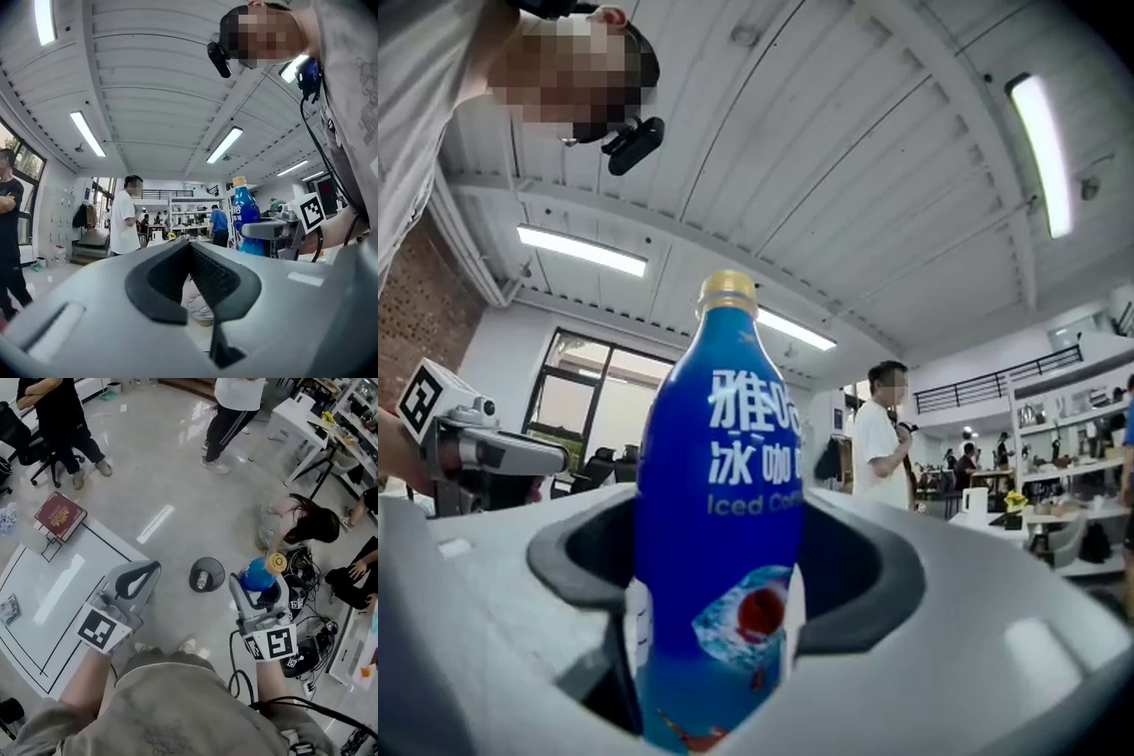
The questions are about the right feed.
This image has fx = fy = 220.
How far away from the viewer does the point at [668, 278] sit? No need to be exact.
Roughly 222 centimeters from the viewpoint.

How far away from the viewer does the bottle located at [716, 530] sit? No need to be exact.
Roughly 6 centimeters from the viewpoint.

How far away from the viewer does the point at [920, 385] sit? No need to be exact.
Roughly 753 centimeters from the viewpoint.

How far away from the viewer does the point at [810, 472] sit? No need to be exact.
Roughly 377 centimeters from the viewpoint.

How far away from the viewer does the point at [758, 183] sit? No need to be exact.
Roughly 129 centimeters from the viewpoint.

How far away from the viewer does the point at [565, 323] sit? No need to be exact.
Roughly 255 centimeters from the viewpoint.

